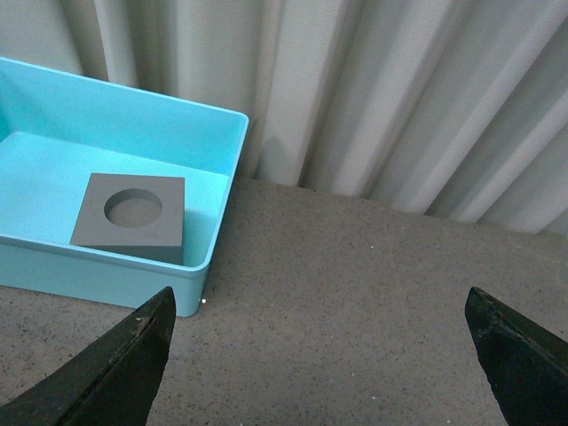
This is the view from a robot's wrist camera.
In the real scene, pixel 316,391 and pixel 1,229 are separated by 14.4in, point to point.
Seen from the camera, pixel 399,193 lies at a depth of 22.6in.
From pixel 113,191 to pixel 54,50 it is 8.2in.
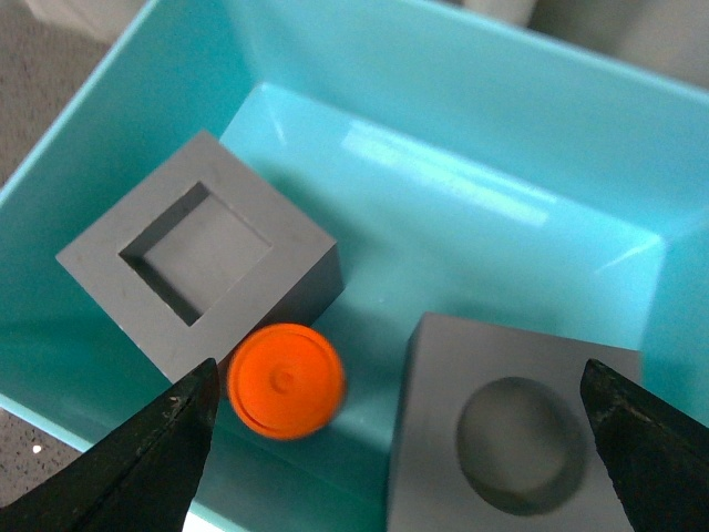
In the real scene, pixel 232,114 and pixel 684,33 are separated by 10.0in, point to point.
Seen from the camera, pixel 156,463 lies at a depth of 2.9in.
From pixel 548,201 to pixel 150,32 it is 9.7in.
